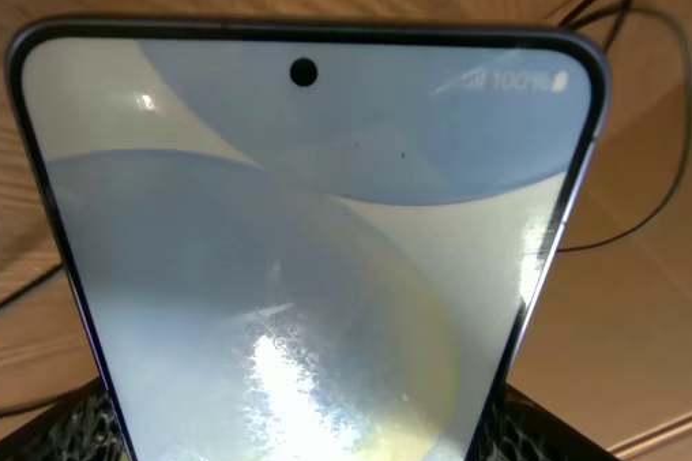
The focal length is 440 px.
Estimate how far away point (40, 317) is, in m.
0.227
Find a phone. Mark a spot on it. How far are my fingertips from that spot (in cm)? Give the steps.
Where the fingertips would meet: at (304, 400), depth ≈ 9.5 cm
Phone: at (309, 176), depth ≈ 6.2 cm
Forward = object depth - fingertip depth = 6.2 - 9.5 = -3.3 cm
Right of the fingertips ≈ 0.1 cm
Down from the fingertips ≈ -4.3 cm
Distance = √(forward² + right² + down²) = √((-3.3)² + 0.1² + (-4.3)²) = 5.4 cm
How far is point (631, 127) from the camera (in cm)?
74.7
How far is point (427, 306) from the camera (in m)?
0.073
